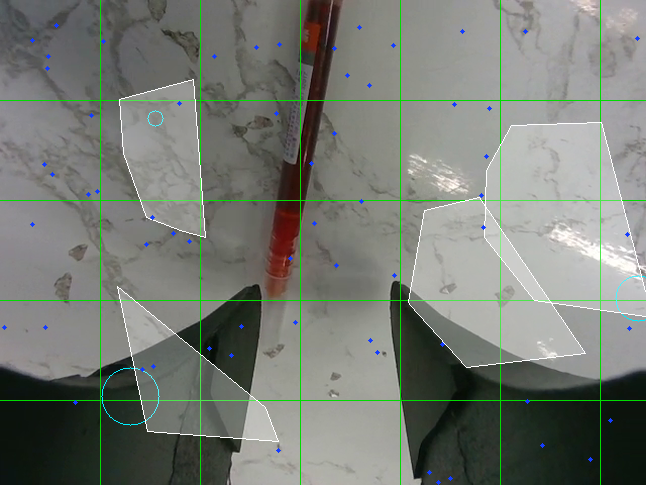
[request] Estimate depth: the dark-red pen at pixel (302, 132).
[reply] 12.1 centimeters
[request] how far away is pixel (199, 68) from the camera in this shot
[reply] 12.0 centimeters
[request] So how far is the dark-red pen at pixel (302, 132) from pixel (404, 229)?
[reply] 5.4 centimeters
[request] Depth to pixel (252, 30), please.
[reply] 11.5 centimeters
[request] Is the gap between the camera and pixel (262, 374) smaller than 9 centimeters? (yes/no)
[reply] no
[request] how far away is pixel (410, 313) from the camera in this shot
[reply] 11.2 centimeters
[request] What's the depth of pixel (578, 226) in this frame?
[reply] 14.9 centimeters
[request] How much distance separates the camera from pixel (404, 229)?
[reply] 14.9 centimeters
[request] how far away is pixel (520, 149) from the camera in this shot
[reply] 13.4 centimeters
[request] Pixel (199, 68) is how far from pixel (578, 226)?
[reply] 14.5 centimeters
